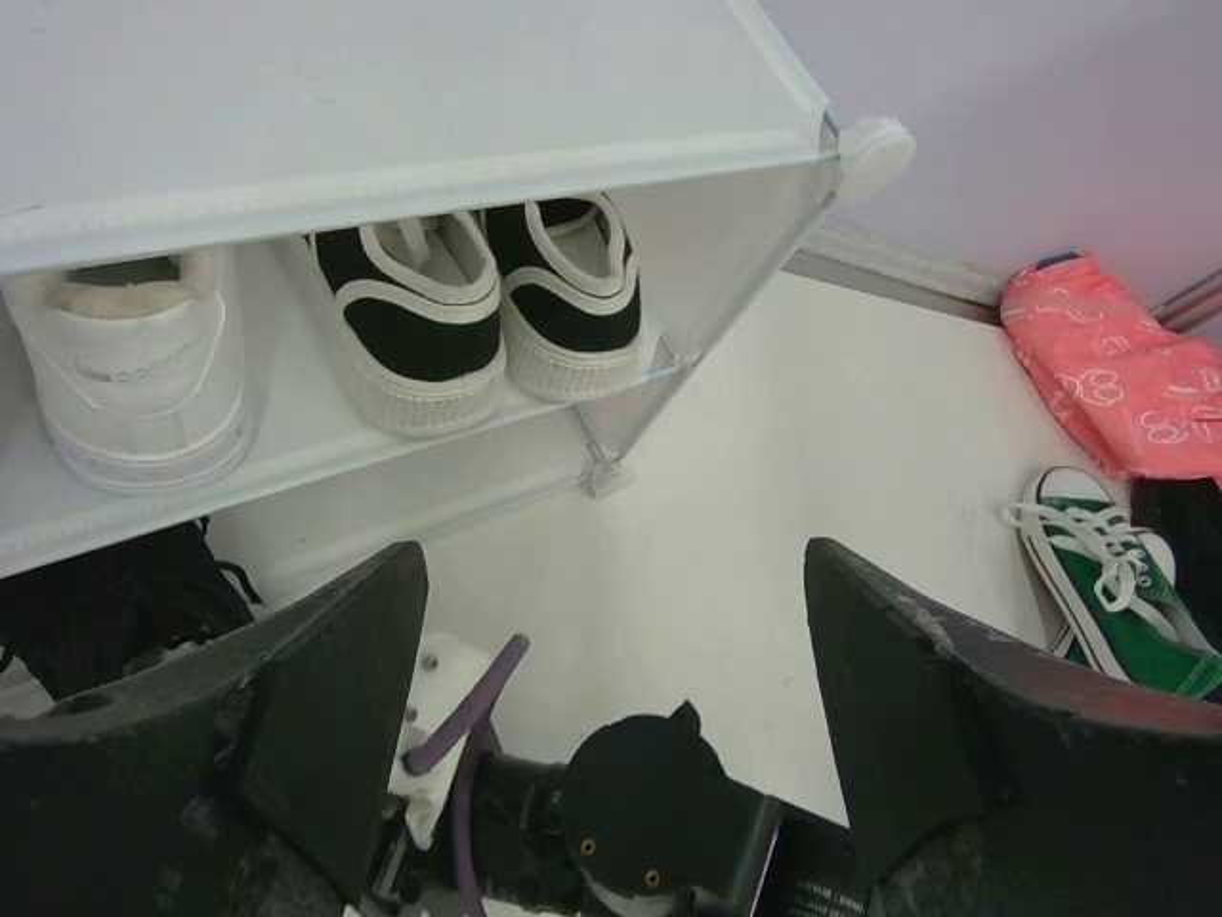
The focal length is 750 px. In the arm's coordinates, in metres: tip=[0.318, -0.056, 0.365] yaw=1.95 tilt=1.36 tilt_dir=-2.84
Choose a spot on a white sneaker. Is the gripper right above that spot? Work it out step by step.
White sneaker: at (134, 373)
Spot straight below the gripper: (407, 740)
Gap right in the picture: about -0.124 m
Gap up in the picture: about 0.085 m
Picture right, in the arm's axes = (cos(yaw), sin(yaw)) = (cos(1.95), sin(1.95)) = (-0.370, 0.929)
Picture up, in the arm's axes = (-sin(yaw), cos(yaw)) = (-0.929, -0.370)
Move = gap right * picture right + gap up * picture up = -0.124 * (-0.370, 0.929) + 0.085 * (-0.929, -0.370) = (-0.033, -0.147) m
Target = tip + move = (0.318, -0.056) + (-0.033, -0.147) = (0.285, -0.203) m
Length of the move = sqrt((-0.033)^2 + (-0.147)^2) = 0.151 m
Lined up (within 0.02 m)? 0.151 >= 0.02, so no
